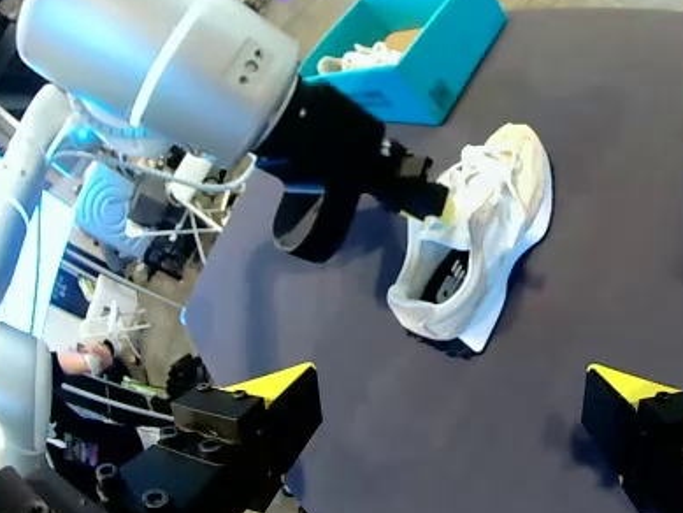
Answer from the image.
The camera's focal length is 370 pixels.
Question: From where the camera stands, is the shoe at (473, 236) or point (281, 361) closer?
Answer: shoe at (473, 236)

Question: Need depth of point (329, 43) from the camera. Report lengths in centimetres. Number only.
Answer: 77.2

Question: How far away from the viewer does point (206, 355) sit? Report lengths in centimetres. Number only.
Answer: 83.3

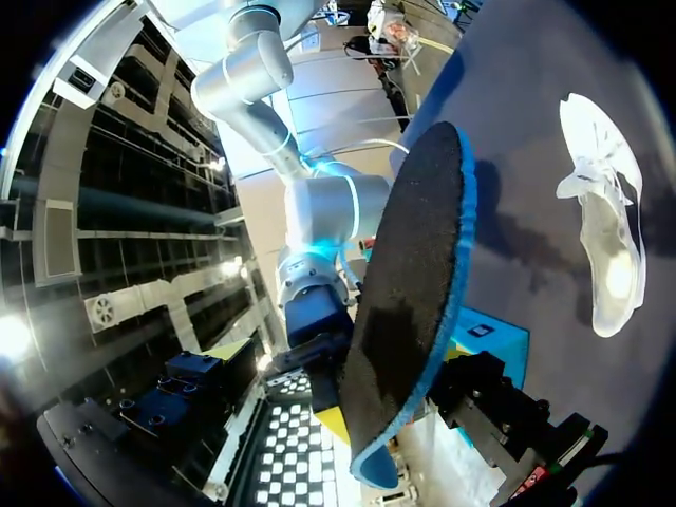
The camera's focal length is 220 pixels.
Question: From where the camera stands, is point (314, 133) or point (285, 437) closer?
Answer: point (314, 133)

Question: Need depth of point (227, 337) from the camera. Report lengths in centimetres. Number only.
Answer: 539.0

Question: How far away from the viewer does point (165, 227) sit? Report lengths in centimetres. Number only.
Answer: 379.6

